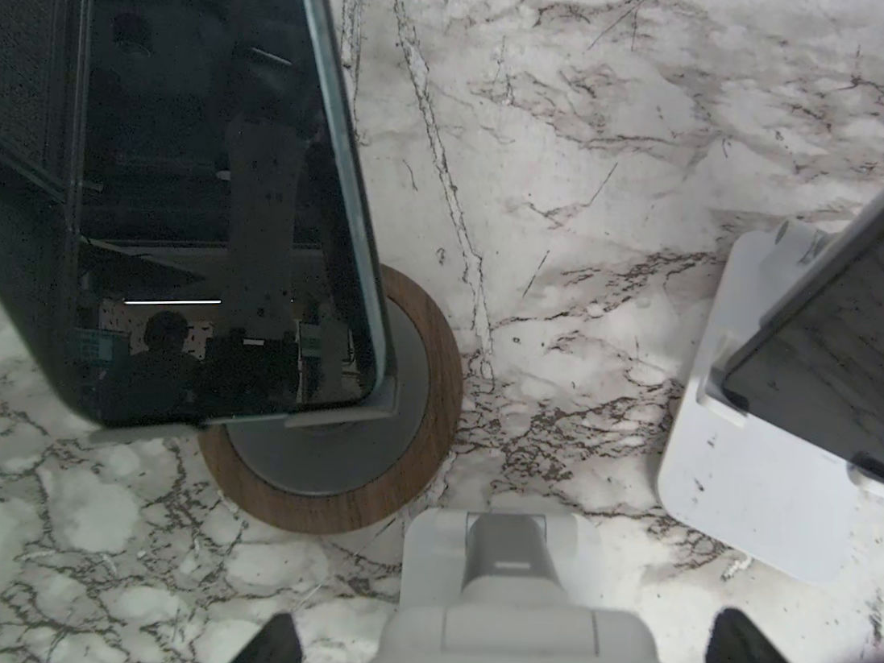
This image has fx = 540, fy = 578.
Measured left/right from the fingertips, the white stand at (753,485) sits 8.9 cm right.
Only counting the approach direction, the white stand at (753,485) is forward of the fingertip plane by 8.2 cm.
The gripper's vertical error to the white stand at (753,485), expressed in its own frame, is 3.9 cm down.
